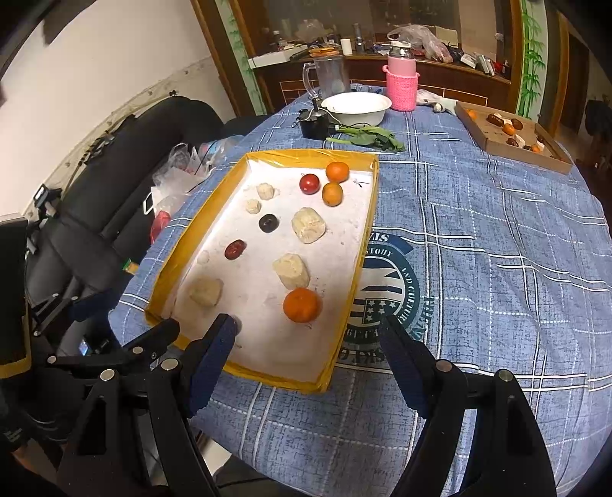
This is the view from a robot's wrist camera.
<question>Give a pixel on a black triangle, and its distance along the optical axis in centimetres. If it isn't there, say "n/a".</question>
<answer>n/a</answer>
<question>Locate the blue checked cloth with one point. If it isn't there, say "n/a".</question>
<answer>(478, 268)</answer>
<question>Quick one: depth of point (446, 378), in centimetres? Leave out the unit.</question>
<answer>6.2</answer>
